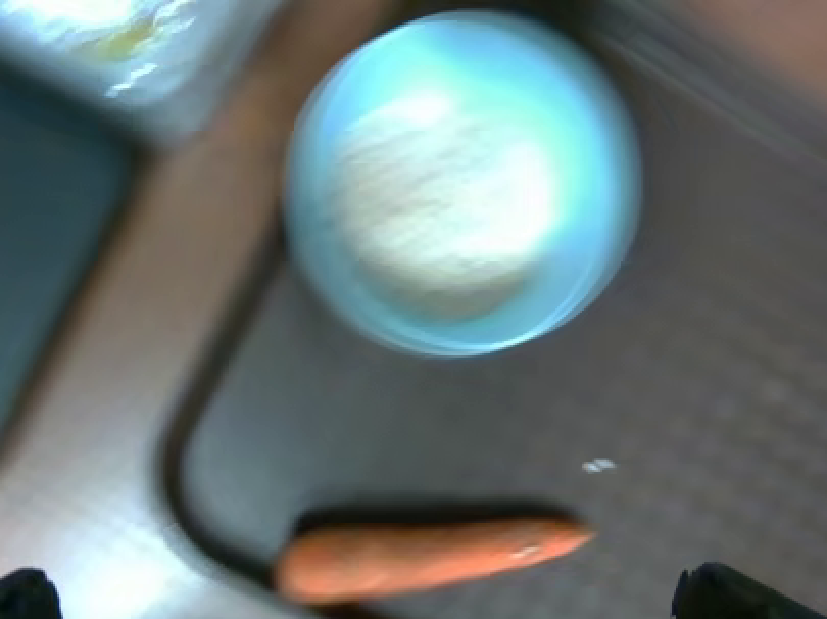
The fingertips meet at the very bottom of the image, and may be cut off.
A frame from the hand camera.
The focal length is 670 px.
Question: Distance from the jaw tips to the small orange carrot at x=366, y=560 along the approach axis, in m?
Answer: 0.130 m

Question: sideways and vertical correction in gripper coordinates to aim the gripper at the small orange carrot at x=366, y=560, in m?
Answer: Right by 0.001 m and down by 0.110 m

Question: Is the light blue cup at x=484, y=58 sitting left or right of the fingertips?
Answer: Right

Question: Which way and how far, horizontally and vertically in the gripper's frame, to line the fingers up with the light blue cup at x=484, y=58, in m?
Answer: Right by 0.046 m and up by 0.068 m

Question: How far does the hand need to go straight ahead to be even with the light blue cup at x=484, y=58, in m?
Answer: 0.207 m

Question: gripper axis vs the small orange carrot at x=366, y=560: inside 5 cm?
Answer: No

